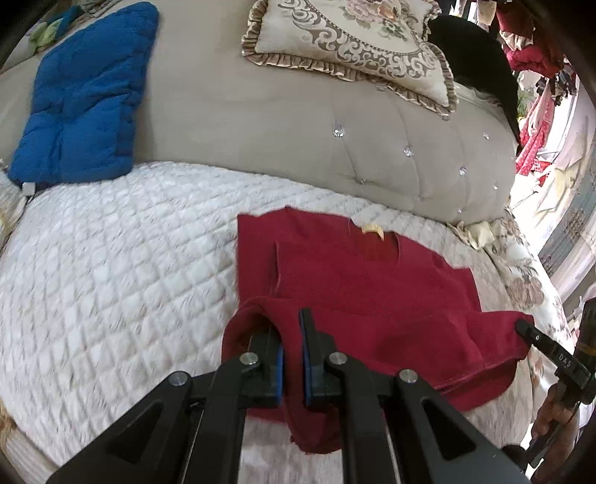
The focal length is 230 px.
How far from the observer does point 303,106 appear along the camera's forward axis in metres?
0.37

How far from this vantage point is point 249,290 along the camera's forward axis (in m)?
0.23

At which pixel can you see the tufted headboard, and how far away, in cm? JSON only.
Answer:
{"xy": [298, 149], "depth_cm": 42.4}

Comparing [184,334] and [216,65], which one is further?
[216,65]

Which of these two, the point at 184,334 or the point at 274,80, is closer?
the point at 184,334

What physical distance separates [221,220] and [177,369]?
0.727 ft

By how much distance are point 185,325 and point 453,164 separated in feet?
1.95

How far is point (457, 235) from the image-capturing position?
0.48 metres

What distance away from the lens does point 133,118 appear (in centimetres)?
33.9

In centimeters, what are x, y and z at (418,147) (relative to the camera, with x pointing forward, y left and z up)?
(38.6, -27.4, 22.6)

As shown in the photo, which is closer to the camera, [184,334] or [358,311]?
[184,334]

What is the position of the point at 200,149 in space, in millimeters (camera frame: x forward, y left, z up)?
(443, 195, 234)

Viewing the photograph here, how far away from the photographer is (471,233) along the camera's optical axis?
1.621 feet

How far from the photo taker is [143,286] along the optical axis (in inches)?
9.25

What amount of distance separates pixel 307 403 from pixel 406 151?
1.597ft

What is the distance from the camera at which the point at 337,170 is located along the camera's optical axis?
443mm

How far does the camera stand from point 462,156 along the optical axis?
38.1 cm

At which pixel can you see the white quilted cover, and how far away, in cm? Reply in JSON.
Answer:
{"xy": [111, 279], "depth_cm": 22.6}

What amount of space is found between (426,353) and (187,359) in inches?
8.81
